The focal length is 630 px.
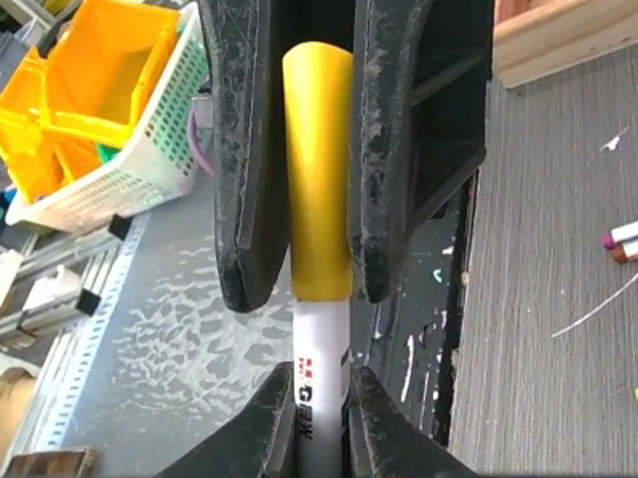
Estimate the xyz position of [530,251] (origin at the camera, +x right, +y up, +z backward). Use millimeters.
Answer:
(141, -9, -417)

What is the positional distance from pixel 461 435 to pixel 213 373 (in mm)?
261

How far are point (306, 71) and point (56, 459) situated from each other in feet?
2.101

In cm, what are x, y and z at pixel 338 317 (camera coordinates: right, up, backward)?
(0.3, -1.4, -11.1)

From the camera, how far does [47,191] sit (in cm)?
88.7

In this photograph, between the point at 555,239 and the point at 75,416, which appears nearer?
the point at 555,239

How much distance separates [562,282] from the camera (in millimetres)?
389

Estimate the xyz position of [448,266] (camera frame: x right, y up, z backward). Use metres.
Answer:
(0.094, -0.020, -0.455)

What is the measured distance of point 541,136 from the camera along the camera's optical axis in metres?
0.468

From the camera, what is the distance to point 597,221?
396mm

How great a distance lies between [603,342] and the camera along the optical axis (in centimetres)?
34.8

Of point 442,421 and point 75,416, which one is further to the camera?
point 75,416

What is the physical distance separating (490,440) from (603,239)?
0.140 m

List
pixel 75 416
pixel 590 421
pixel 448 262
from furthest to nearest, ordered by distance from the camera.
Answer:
pixel 75 416, pixel 448 262, pixel 590 421

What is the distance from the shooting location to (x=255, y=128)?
4.04 inches

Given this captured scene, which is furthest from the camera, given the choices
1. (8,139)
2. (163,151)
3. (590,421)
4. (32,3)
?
(32,3)

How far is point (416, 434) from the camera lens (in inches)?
3.72

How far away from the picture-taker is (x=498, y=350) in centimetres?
39.0

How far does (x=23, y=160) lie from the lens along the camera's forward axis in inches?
33.33

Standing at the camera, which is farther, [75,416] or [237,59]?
[75,416]

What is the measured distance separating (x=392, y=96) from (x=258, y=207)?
0.028 m

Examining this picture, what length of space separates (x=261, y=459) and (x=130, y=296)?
695 mm

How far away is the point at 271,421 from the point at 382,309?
0.376m
